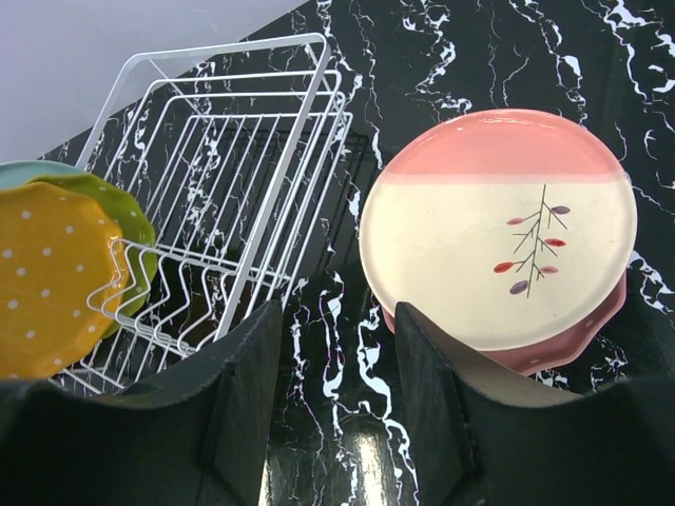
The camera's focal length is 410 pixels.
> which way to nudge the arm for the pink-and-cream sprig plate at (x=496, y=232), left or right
right
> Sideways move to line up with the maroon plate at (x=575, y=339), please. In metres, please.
right 0.165 m
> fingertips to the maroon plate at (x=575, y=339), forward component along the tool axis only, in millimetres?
58 mm
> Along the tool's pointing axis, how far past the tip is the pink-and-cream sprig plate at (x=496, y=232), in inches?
5.6 in
